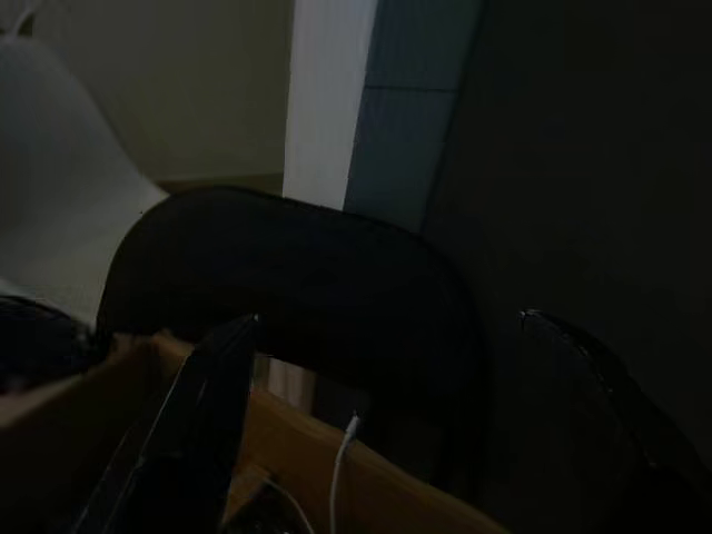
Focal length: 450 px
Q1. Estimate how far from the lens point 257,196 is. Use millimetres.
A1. Around 451mm.

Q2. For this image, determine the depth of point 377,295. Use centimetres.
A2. 43.2cm.

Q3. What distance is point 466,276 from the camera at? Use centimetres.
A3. Point 466,276 sits about 47.9cm away.

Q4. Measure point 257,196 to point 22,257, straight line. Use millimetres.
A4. roughly 593mm

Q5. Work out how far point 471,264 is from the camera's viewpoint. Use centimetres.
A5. The camera is 47.2cm from point 471,264.

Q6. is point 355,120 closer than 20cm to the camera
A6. No.

